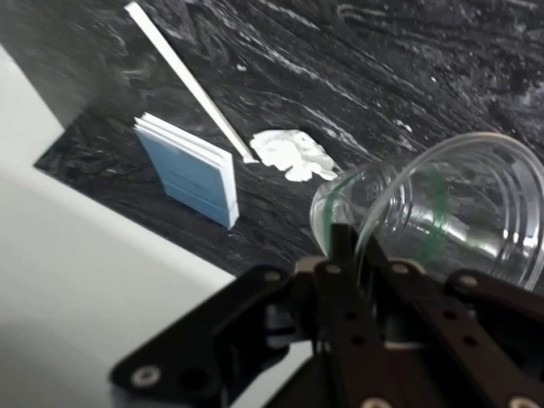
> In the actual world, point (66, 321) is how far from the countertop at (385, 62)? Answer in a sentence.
It's about 698 millimetres.
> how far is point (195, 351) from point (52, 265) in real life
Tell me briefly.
About 809 millimetres, straight-line.
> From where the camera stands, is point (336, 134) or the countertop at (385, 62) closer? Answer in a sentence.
It looks like the countertop at (385, 62) is nearer.
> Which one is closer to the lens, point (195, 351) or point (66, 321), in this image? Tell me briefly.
Point (195, 351), I think.
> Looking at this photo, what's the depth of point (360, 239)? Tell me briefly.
Estimated at 150 millimetres.
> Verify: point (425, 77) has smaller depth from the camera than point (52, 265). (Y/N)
Y
